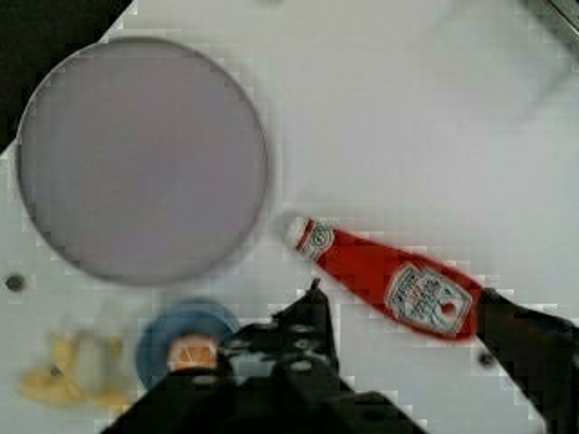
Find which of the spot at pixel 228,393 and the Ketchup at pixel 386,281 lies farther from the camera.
Ketchup at pixel 386,281
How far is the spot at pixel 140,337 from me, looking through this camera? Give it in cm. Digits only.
54.7
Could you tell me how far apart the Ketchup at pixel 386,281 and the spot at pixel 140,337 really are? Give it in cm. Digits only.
24.4
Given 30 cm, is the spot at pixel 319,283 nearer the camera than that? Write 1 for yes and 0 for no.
0
